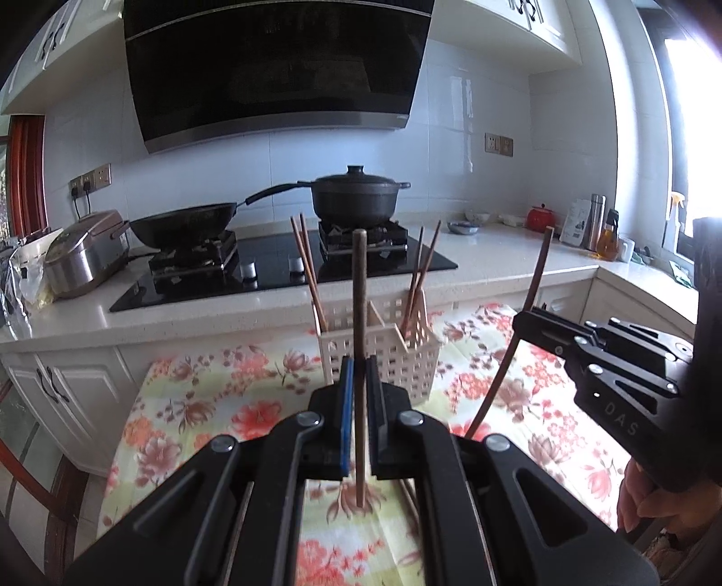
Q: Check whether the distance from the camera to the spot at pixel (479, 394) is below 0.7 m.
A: yes
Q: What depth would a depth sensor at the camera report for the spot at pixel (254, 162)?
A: 0.848 m
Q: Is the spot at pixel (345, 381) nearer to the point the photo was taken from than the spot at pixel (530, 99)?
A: yes
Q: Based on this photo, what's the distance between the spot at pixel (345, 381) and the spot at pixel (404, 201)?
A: 1.045 m
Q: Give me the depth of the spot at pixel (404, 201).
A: 1.045 m
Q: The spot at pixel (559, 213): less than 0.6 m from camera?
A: no
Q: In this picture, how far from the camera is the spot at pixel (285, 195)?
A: 0.929 m
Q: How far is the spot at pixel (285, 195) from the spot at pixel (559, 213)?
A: 1.174 m
